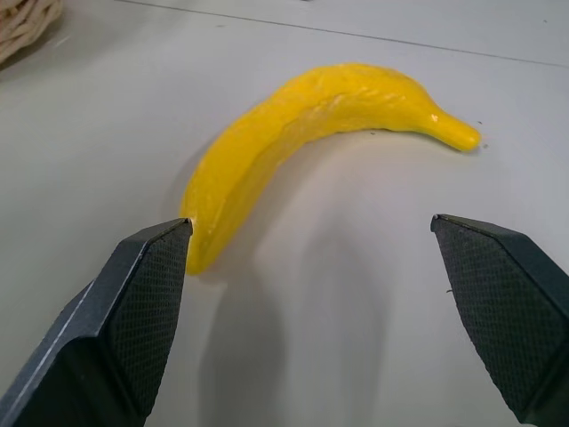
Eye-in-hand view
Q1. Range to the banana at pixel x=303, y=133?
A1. Roughly 5.9 inches from the viewpoint.

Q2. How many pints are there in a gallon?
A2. 8 pints

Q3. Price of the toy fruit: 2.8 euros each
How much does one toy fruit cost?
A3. 2.8 euros

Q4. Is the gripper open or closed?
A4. The gripper is open.

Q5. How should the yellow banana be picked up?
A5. Gently, around its middle

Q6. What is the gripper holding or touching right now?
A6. The gripper isn't holding or touching any object.

